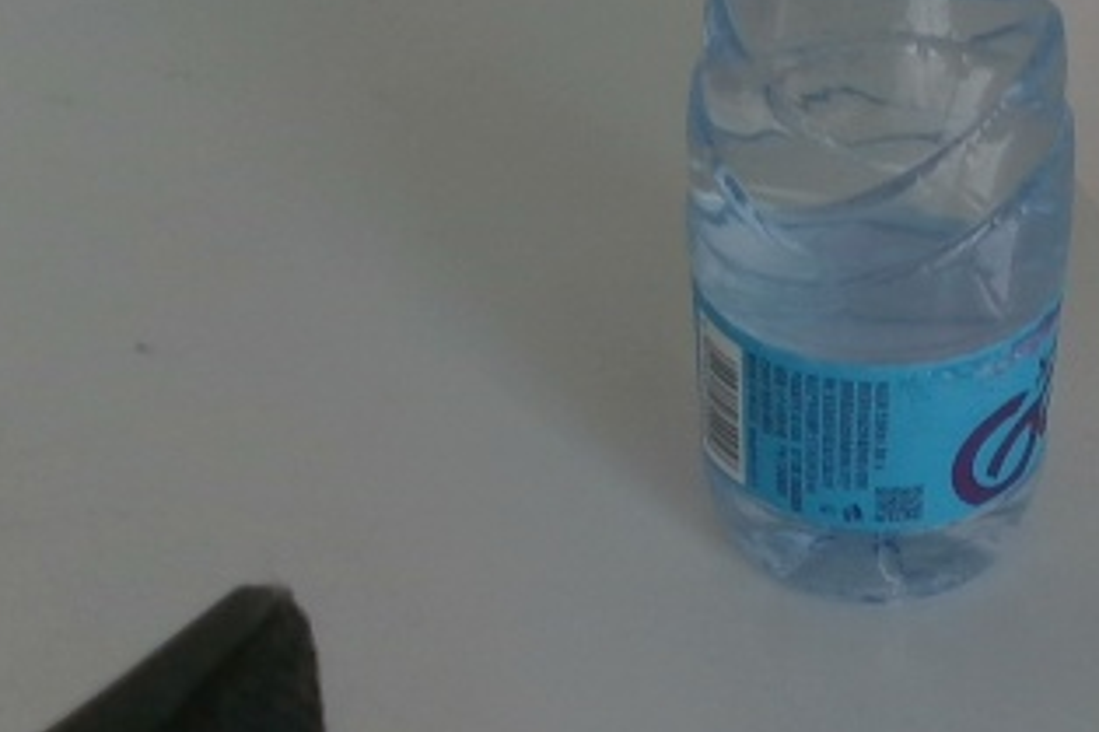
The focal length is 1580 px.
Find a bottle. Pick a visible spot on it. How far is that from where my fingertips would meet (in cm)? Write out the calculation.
Where the fingertips would meet: pixel (802, 692), depth ≈ 11.9 cm
Bottle: pixel (880, 117), depth ≈ 23.6 cm
Ahead = object depth - fingertip depth = 23.6 - 11.9 = 11.7 cm
Right of the fingertips ≈ 1.8 cm
Down from the fingertips ≈ -5.5 cm
Total distance = sqrt(ahead^2 + right^2 + down^2) = sqrt(11.7^2 + 1.8^2 + (-5.5)^2) = 13.1 cm
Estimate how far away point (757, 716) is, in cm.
28.0
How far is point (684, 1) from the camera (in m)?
0.505
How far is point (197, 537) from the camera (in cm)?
31.6
